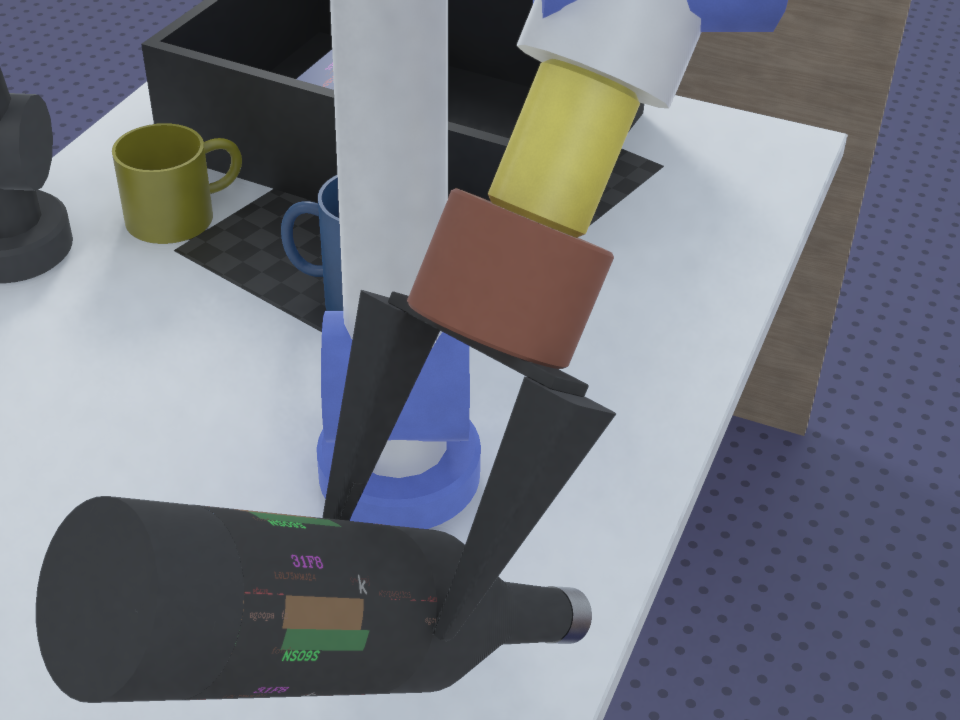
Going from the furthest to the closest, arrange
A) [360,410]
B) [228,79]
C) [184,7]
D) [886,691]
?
[184,7], [886,691], [228,79], [360,410]

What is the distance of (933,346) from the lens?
2.212 meters

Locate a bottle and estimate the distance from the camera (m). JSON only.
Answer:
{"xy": [266, 606], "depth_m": 0.525}

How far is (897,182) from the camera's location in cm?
257.2

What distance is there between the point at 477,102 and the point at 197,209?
349mm

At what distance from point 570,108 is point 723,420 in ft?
1.843

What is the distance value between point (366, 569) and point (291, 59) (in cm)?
103.3

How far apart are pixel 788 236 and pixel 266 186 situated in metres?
0.498

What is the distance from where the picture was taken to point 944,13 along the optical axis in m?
3.097

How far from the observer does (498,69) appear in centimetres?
147.4

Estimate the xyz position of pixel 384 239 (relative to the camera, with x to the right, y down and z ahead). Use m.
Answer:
(-0.061, -0.077, 0.876)

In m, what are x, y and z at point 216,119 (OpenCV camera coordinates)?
(-0.250, -0.228, 1.298)

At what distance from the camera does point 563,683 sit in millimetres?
896

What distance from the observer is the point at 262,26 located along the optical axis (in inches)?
56.77

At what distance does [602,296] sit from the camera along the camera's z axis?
1205 millimetres

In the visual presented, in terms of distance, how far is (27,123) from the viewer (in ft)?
3.737

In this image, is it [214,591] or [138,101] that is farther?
[138,101]

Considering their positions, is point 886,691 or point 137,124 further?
point 886,691
